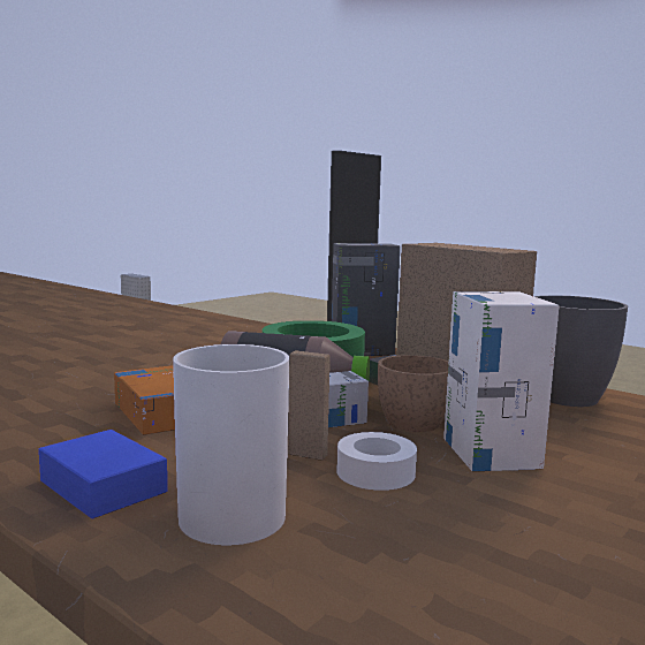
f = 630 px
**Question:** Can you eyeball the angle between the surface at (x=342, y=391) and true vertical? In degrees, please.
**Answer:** 0°.

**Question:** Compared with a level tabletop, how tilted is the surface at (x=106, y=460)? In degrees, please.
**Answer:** 0°.

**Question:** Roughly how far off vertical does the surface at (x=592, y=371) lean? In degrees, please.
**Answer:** 12°.

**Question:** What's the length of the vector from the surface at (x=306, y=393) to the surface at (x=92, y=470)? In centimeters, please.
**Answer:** 14.9 centimetres.

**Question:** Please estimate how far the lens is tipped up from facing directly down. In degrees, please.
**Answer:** 79°.

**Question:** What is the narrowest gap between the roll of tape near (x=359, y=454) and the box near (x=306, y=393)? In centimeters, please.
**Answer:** 1.4 centimetres.

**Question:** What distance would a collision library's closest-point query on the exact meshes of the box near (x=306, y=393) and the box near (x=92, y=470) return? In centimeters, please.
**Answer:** 9.6 centimetres.

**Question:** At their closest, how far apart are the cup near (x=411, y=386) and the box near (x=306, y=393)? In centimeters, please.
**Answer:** 7.2 centimetres.

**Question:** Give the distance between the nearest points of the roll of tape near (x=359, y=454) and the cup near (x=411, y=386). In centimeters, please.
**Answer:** 5.2 centimetres.

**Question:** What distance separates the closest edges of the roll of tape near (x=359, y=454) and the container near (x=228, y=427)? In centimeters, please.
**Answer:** 5.3 centimetres.

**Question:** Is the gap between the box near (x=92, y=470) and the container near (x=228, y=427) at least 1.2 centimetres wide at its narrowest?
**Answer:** Yep.

